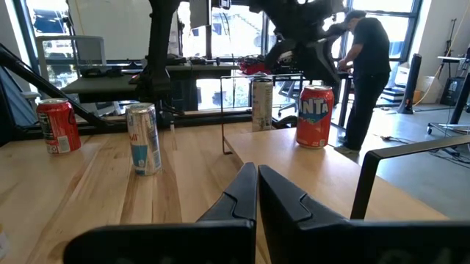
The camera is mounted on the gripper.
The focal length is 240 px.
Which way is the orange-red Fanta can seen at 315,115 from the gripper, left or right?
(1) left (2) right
2
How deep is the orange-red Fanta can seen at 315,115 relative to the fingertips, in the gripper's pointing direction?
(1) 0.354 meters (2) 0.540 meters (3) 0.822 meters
1
